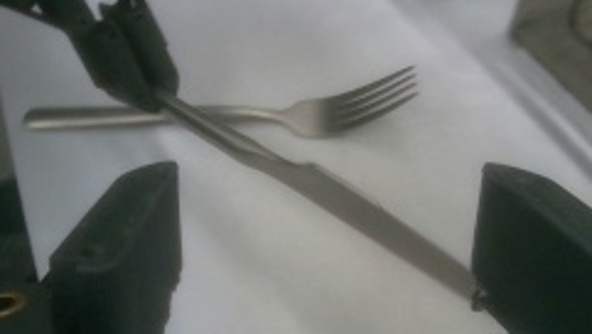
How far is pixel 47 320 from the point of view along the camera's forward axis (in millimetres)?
62

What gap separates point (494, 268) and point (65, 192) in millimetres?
202

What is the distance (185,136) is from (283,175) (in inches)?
2.09

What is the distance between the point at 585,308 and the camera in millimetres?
72

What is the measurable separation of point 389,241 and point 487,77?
10.6 centimetres

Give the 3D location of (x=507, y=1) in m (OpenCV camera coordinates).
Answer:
(0.117, -0.092, 0.298)

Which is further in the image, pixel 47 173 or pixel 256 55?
pixel 256 55

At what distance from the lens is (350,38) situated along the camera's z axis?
11.33 inches

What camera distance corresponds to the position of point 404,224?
221 mm

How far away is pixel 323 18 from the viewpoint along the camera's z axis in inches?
11.70

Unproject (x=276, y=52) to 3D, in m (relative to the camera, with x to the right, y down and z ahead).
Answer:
(-0.011, -0.061, 0.284)

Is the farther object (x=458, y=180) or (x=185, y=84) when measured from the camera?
(x=185, y=84)

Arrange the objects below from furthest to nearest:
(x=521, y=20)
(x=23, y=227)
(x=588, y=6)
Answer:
(x=23, y=227)
(x=521, y=20)
(x=588, y=6)

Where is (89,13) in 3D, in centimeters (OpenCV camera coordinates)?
(-7.5, -5.6, 19.0)

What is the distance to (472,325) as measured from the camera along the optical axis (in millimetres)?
202

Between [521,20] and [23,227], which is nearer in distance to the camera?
[521,20]

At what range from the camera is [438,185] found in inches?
9.28

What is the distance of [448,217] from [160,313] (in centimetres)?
16.3

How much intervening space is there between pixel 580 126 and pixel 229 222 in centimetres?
16.7

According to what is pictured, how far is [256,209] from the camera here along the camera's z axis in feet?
0.762

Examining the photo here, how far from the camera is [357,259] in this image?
8.59 inches

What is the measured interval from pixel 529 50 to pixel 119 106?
0.209 m

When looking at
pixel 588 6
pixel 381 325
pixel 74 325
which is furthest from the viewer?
pixel 588 6
